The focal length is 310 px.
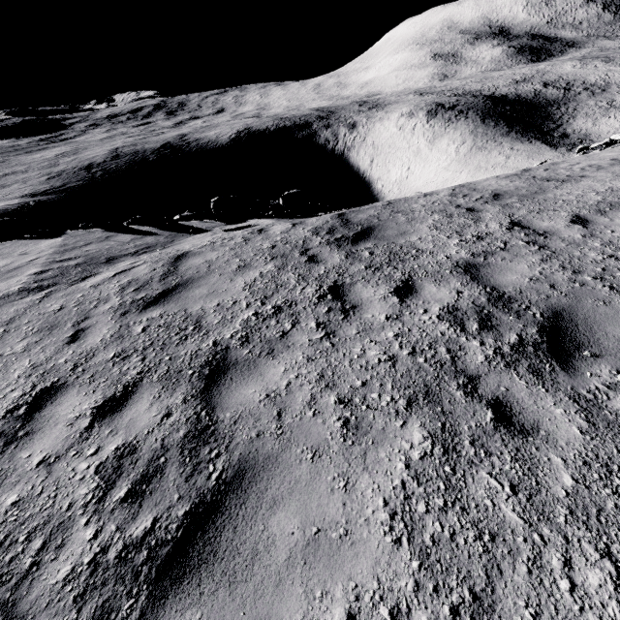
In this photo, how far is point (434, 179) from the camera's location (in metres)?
61.5

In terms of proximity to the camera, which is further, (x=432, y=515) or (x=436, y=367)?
(x=436, y=367)

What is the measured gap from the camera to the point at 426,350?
3.64 meters

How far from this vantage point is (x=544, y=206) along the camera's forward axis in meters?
6.82

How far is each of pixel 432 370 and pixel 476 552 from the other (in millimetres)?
1641

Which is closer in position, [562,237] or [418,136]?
[562,237]

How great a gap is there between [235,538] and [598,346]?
406 centimetres

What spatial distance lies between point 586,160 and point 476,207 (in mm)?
6392

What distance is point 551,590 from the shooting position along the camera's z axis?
6.18 ft

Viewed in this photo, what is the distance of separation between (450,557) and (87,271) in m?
8.81

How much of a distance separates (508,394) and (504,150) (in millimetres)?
71771

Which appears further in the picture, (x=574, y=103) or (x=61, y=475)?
(x=574, y=103)

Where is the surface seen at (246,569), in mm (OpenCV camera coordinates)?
(-440, 1798, 2150)

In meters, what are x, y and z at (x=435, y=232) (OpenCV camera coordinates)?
(2.60, -1.61, 6.42)

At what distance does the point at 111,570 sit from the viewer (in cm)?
224

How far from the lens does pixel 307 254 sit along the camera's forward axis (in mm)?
6215

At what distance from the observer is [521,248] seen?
5312 mm

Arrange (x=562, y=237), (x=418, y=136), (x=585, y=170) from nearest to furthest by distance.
1. (x=562, y=237)
2. (x=585, y=170)
3. (x=418, y=136)

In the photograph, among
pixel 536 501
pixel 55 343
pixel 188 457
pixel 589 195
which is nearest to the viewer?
pixel 536 501

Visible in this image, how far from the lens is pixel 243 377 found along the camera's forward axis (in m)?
3.65

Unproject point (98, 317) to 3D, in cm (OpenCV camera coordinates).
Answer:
(-355, 12, 520)

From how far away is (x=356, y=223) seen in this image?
739cm

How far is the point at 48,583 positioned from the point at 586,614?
3.50 m
